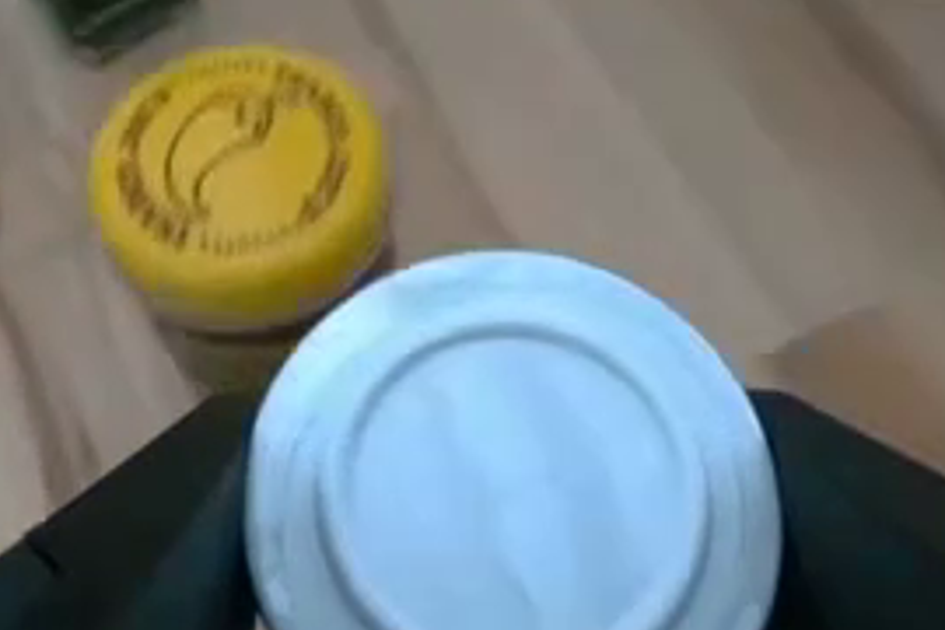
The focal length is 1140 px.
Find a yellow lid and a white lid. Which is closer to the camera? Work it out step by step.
Yellow lid: pixel (243, 148), depth ≈ 18.6 cm
White lid: pixel (516, 516), depth ≈ 9.1 cm
Comparison: 9.1 < 18.6
Closer to the camera: white lid
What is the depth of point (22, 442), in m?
0.279
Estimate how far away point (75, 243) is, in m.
0.305
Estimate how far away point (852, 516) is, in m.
0.081
